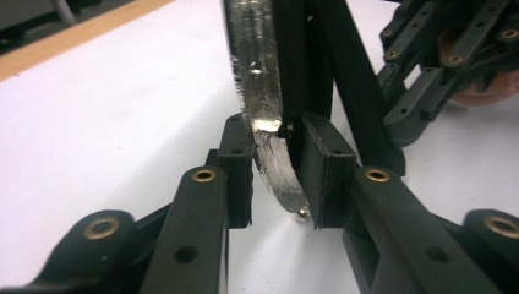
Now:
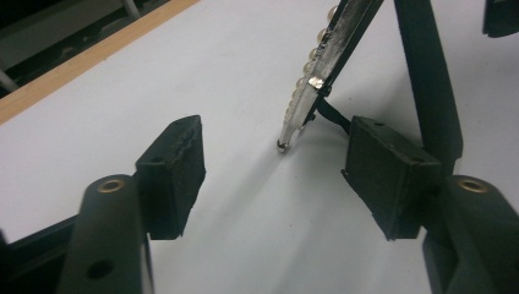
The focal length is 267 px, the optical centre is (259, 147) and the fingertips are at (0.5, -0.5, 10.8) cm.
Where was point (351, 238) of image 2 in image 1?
out of view
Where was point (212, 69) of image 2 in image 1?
[154, 94]
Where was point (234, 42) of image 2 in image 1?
[179, 64]
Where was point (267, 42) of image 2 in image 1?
[215, 66]
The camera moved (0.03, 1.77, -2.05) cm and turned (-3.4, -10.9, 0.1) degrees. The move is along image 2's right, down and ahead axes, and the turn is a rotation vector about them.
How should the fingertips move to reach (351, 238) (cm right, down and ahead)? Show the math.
Match in image 1: out of view, so can't triangulate
Depth ≈ 15.4 cm
Right of the camera = (x - centre x) · depth / focal length = (351 - 259) · 15.4 / 267 = 5.3 cm
Down from the camera = (y - centre y) · depth / focal length = (238 - 147) · 15.4 / 267 = 5.2 cm
From the fingertips = (right, down, depth) - fingertips = (5.3, 5.2, 15.4) - (0.5, -0.5, 10.8) = (4.8, 5.7, 4.6) cm
Between the fingers? no
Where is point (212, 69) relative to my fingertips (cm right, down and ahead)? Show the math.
Match in image 1: (154, 94)
Lens distortion: small
Without the rotation = (154, 94) rotated by (3.4, 10.9, -0.1) degrees = (208, 81)
Disparity in y = 81 - 69 = 12 px
Pixels from centre = 81 - 147 = -66 px
Depth = (focal length · move down - pixels from centre · move ahead) / disparity = (267 · 1.77 - (-66) · (-2.05)) / 12 = (472.59 - 135.3) / 12 = 337.29 / 12 = 28.1 cm
Right of the camera = (x - centre x) · depth / focal length = (212 - 259) · 28.1 / 267 = -4.9 cm
Down from the camera = (y - centre y) · depth / focal length = (69 - 147) · 28.1 / 267 = -8.2 cm
From the fingertips = (right, down, depth) - fingertips = (-4.9, -8.2, 28.1) - (0.5, -0.5, 10.8) = (-5.4, -7.7, 17.3) cm
Between the fingers? no
